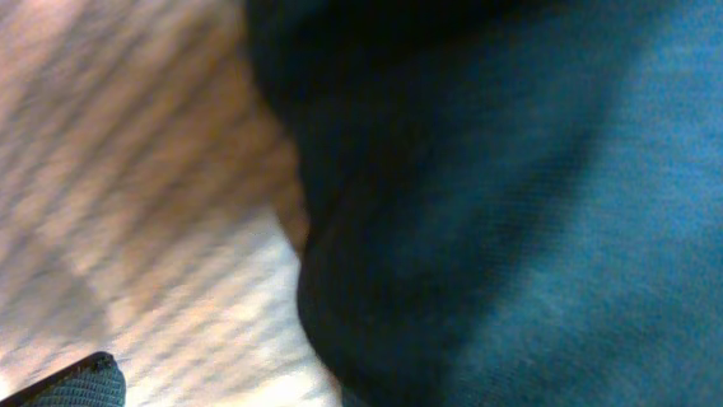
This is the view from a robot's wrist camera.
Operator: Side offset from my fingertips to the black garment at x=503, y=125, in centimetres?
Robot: Right by 3.0 centimeters
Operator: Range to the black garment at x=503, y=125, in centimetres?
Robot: 6.5 centimeters
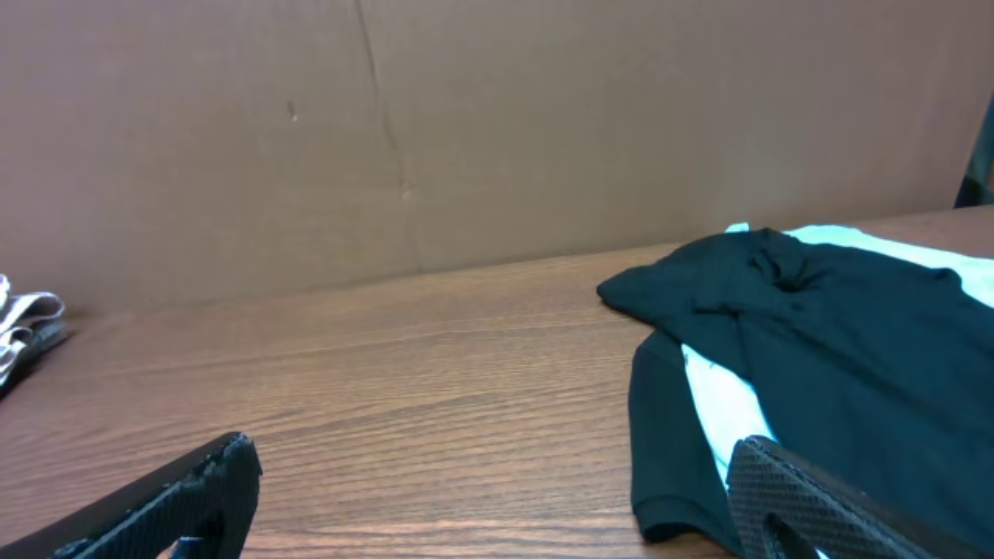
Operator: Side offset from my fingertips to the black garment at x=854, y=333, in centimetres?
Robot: Right by 25.8 centimeters
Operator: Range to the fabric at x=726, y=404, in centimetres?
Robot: 34.2 centimeters
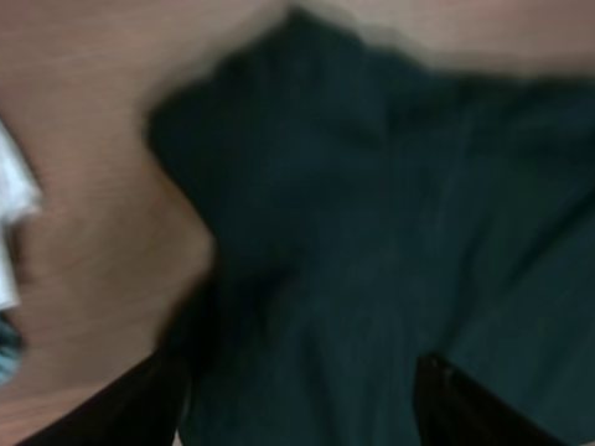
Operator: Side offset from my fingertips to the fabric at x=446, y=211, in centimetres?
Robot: Right by 10.6 centimeters
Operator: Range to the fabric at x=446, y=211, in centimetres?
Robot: 29.2 centimeters
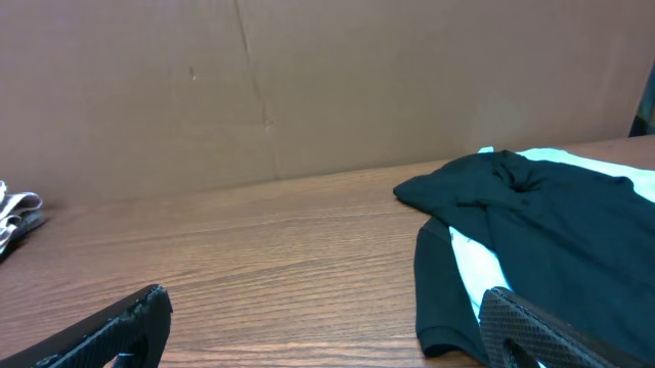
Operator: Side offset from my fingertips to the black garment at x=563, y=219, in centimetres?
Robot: Right by 25.8 centimeters
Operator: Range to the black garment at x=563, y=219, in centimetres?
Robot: 35.8 centimeters
